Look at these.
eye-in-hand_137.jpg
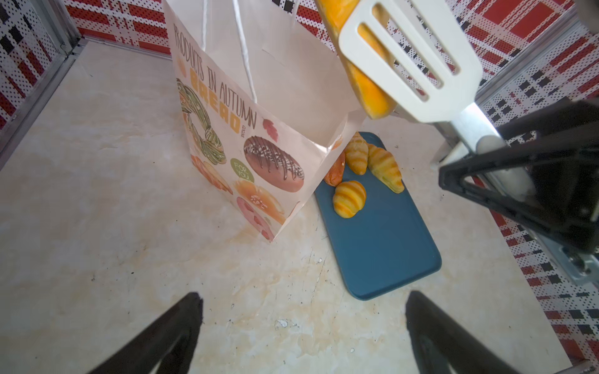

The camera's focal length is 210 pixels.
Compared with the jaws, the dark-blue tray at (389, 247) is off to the right.
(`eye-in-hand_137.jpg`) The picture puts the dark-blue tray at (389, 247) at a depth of 46.7 centimeters.
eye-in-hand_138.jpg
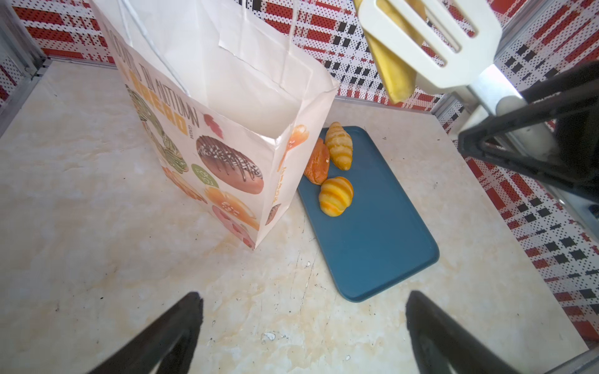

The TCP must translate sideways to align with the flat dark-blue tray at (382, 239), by 17.0 centimeters right.
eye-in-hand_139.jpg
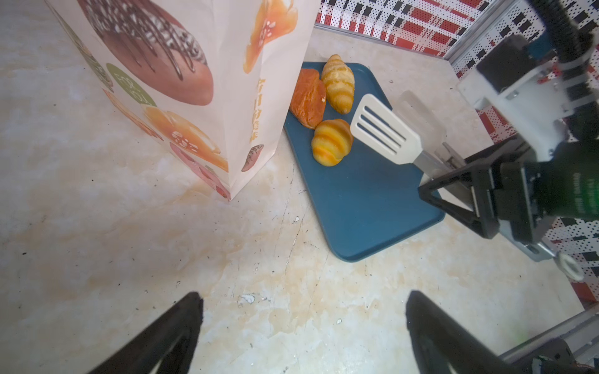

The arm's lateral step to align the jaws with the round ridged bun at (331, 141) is 4.8 centimeters right.
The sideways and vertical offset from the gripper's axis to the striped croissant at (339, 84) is 7.2 centimeters right and 6.6 centimeters up.
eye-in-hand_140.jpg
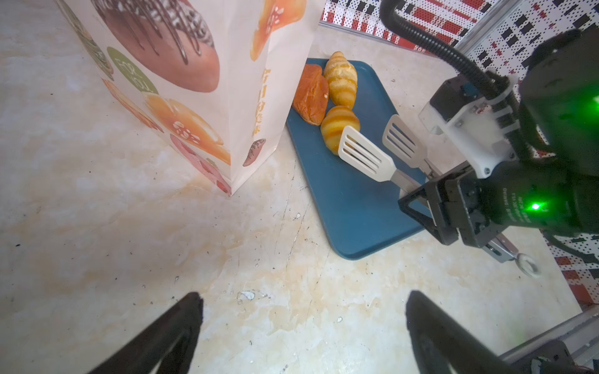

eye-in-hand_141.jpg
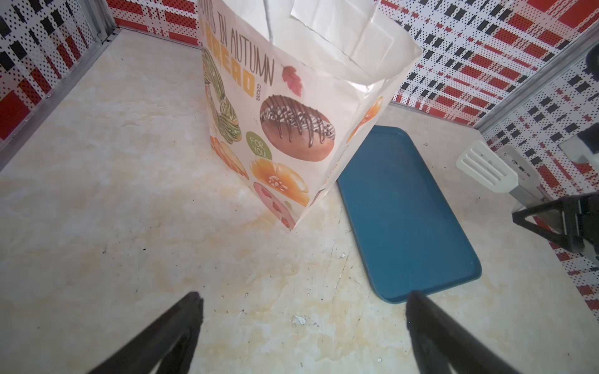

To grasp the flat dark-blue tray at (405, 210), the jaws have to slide right.
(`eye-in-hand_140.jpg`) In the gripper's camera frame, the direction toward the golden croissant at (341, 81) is up.
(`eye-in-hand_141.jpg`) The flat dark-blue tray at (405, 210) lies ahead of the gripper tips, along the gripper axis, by 31.6 centimeters.
